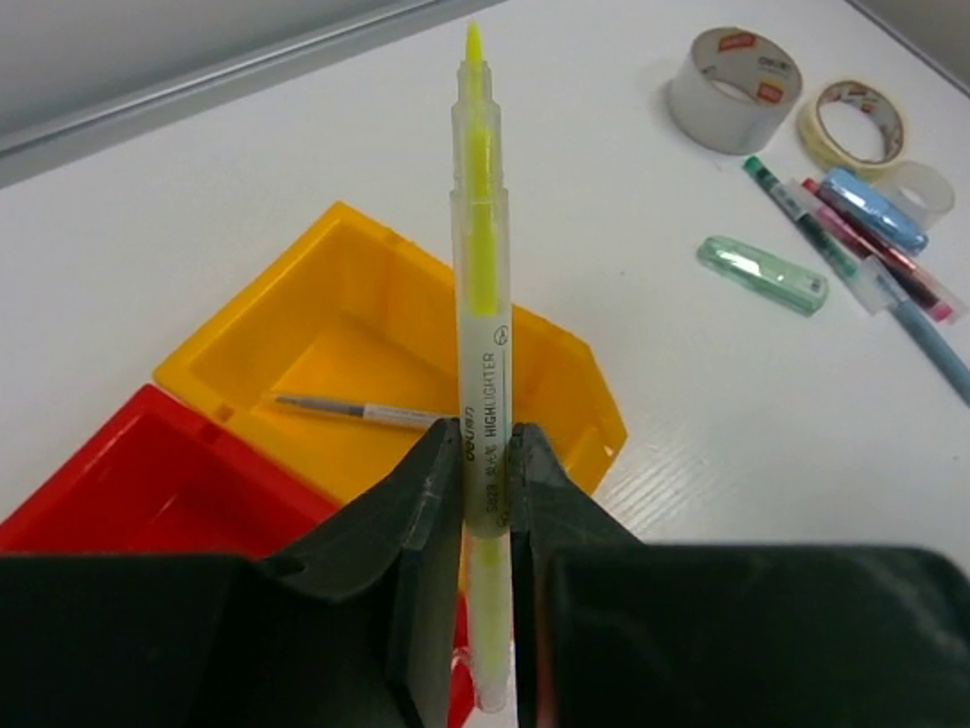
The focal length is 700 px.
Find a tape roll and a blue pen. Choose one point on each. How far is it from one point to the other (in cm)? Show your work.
Tape roll: pixel (741, 59), depth ≈ 52.2 cm
Blue pen: pixel (960, 376), depth ≈ 43.8 cm
Gap in the image plane ≈ 26.0 cm
Depth gap = 52.2 − 43.8 = 8.4 cm
Straight-line distance = √(gap in the image plane² + depth gap²) = √(26.0² + 8.4²) = 27.3 cm
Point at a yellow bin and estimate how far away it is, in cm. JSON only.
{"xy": [348, 319], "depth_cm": 38.3}
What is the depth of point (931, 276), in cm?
47.9
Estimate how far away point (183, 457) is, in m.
0.286
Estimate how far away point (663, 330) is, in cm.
42.3
